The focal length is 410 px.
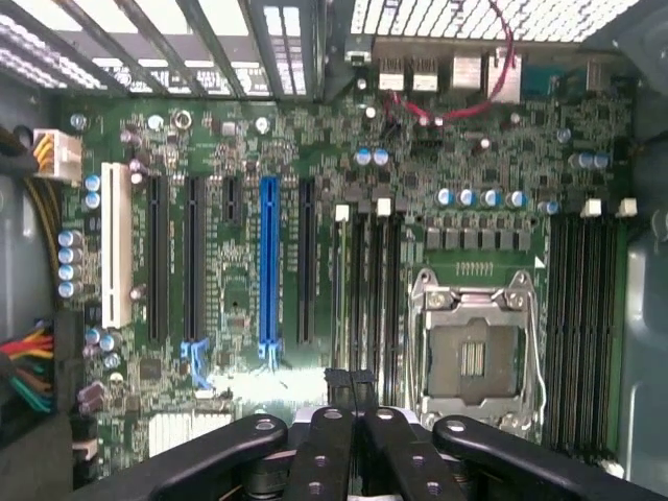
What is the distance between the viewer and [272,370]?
0.750ft

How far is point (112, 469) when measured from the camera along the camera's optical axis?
233 millimetres

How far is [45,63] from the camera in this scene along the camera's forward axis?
7.15 inches

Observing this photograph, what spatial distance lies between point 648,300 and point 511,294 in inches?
3.05

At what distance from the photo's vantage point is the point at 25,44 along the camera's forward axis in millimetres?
164

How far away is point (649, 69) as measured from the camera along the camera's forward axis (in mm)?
183

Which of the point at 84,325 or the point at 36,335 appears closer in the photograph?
the point at 36,335

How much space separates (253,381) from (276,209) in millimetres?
99

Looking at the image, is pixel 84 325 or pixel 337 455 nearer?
pixel 337 455

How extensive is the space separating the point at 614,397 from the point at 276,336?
20.2 centimetres

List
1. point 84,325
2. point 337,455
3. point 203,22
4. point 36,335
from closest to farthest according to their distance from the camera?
point 337,455
point 203,22
point 36,335
point 84,325

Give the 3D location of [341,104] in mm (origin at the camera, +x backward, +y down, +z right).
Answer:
(-229, -84, 5)

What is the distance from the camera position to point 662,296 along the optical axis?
222 millimetres

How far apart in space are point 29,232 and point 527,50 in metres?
0.270

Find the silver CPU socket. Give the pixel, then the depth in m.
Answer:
(475, 355), 0.235 m

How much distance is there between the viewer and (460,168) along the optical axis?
0.766 feet

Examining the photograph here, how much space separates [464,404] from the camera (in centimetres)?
23.4

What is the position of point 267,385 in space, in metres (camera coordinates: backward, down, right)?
(-0.234, 0.074, -0.037)

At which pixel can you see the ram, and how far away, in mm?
(342, 293), 232 mm
